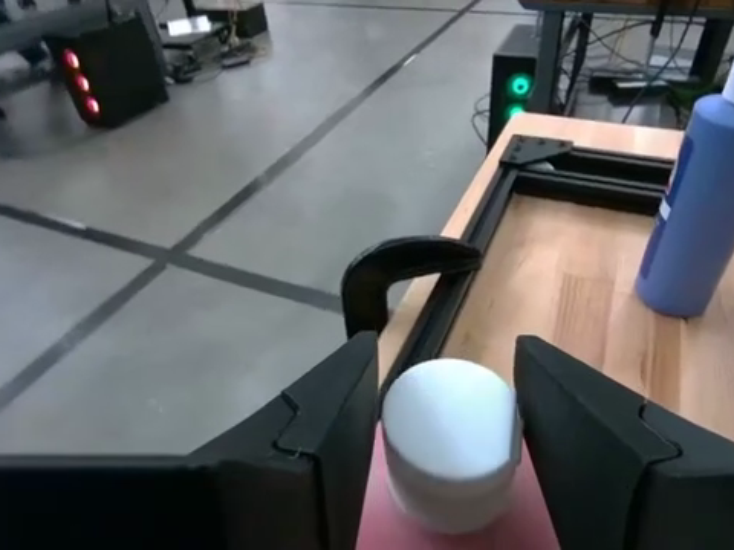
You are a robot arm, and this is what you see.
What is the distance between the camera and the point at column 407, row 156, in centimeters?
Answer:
237.2 cm or so.
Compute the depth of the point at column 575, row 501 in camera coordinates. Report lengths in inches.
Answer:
2.9 in from the camera.
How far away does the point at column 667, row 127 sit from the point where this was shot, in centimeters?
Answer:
199.0 cm from the camera.
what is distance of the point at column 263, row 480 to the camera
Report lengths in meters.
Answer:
That's 0.045 m.
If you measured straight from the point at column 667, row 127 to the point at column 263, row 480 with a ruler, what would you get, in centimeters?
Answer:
Roughly 241.2 cm in a straight line.
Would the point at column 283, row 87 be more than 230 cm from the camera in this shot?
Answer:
Yes
